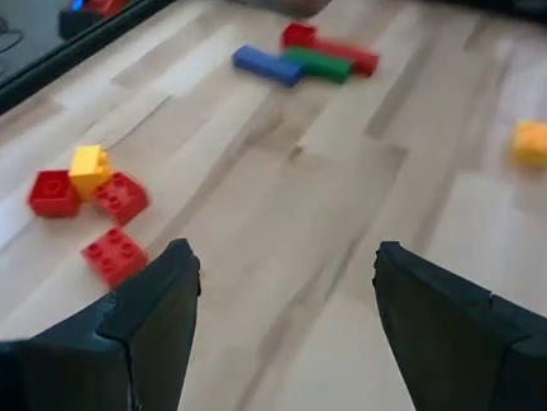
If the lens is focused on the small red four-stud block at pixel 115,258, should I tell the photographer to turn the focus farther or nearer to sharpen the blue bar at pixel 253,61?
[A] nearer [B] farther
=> [B] farther
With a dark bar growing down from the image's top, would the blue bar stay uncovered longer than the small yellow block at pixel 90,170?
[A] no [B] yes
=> [A] no
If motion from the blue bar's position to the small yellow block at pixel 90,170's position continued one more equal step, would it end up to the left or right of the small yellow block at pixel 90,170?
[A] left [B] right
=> [A] left
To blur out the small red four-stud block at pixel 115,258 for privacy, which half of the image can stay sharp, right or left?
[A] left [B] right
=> [B] right
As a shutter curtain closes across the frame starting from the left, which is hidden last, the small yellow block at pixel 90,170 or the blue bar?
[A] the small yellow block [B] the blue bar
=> [B] the blue bar
